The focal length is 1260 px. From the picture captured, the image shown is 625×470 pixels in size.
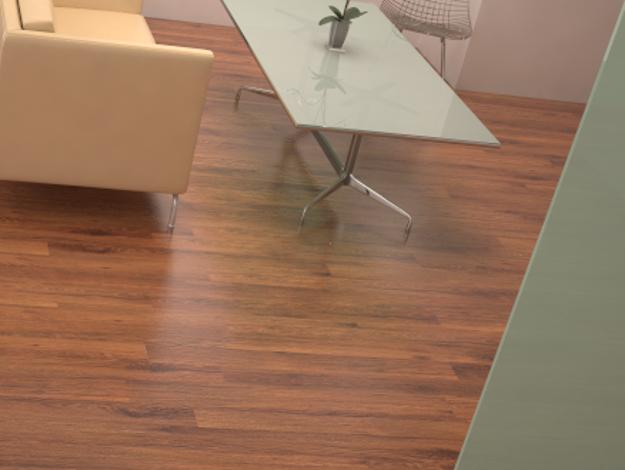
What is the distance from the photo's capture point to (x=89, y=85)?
5.06m

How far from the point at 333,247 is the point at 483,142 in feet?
2.58

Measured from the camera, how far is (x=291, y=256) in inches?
216

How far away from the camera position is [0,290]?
4.70m

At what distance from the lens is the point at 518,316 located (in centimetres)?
352

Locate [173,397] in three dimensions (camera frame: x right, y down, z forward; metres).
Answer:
(-0.48, 0.57, 4.34)

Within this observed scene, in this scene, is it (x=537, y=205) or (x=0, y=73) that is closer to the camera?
(x=0, y=73)

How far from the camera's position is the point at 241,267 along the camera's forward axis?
530 centimetres

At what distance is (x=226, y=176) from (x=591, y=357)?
9.11 feet

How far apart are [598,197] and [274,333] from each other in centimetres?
179

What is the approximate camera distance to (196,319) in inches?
191

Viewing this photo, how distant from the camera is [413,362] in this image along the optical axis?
4.94 meters

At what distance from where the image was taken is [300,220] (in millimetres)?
5804

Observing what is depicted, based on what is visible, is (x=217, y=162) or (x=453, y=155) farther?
(x=453, y=155)

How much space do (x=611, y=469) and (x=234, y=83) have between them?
12.9 feet

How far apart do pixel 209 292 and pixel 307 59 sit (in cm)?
154

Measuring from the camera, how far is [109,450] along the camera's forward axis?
399 centimetres

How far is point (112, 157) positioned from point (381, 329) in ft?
4.33

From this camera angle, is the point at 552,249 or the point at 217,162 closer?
the point at 552,249

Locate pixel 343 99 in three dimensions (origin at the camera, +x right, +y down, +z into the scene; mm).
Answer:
(131, -602, 5721)

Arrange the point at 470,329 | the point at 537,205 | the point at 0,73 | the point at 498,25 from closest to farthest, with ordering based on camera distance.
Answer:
the point at 0,73
the point at 470,329
the point at 537,205
the point at 498,25

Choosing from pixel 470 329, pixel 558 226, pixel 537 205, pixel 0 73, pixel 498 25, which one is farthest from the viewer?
pixel 498 25

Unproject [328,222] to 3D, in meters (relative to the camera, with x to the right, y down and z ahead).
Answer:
(0.07, -0.06, 5.89)
